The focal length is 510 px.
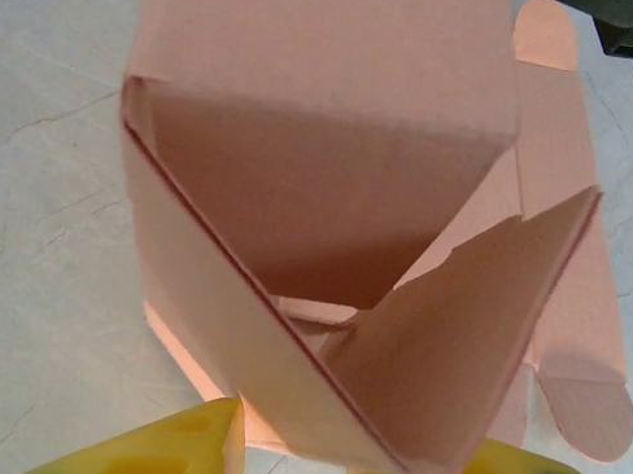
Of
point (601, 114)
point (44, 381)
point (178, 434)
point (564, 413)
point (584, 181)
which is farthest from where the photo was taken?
point (601, 114)

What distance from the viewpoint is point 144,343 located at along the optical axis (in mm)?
138

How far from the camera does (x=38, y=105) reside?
14.5cm

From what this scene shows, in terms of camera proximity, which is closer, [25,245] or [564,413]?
[25,245]

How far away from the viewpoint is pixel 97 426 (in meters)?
0.127

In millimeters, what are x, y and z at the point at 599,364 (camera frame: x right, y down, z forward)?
(113, 51, 209)

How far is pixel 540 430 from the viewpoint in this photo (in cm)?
18.6

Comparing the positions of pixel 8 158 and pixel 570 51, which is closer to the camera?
pixel 8 158

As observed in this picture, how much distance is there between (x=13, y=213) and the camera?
0.438 feet

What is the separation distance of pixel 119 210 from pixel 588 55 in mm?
258

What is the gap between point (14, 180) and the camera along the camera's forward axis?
0.447 feet

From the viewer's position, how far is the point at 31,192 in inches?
5.40

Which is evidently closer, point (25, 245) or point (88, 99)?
point (25, 245)

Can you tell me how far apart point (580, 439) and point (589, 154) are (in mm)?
132

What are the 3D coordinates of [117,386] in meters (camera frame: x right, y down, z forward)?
(-0.053, 0.040, 0.132)

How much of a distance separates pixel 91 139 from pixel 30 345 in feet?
0.203

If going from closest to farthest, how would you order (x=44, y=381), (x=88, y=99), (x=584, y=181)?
1. (x=44, y=381)
2. (x=88, y=99)
3. (x=584, y=181)

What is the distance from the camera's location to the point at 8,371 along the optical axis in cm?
12.2

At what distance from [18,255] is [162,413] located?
0.057 metres

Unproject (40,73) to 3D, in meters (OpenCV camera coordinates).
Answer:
(-0.083, -0.050, 0.149)

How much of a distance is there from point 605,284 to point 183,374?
0.184m

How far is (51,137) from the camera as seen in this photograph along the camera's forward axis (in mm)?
144
